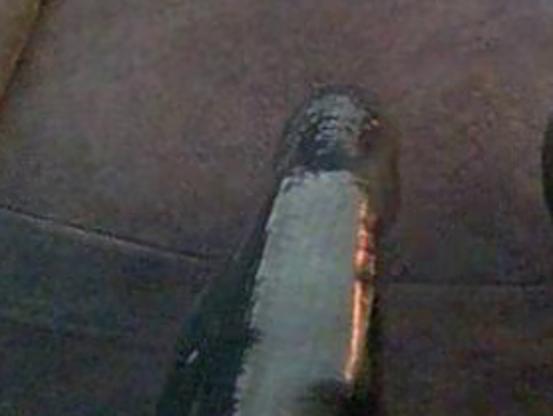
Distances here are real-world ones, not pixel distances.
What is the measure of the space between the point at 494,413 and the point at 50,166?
0.231 metres

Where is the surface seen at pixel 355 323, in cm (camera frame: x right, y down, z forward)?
(0.6, 0.9, 6.1)

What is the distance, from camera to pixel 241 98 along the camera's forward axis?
36.2 cm

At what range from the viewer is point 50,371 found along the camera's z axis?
0.368 meters

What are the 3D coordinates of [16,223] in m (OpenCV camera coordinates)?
(-0.105, 0.005, 0.343)

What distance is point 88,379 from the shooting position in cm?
36.9

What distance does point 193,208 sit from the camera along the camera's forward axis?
34.5cm

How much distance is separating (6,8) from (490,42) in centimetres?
22.2

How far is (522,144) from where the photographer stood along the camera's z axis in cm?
35.2

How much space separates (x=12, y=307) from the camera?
13.93 inches

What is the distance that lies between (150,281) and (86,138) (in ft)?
0.221

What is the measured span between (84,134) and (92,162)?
0.014m

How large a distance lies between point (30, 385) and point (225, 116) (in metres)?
0.143

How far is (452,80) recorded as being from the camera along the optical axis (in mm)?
366

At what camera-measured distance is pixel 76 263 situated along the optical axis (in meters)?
0.346

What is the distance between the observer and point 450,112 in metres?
0.358

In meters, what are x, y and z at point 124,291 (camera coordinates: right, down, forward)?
(-0.062, 0.034, 0.349)
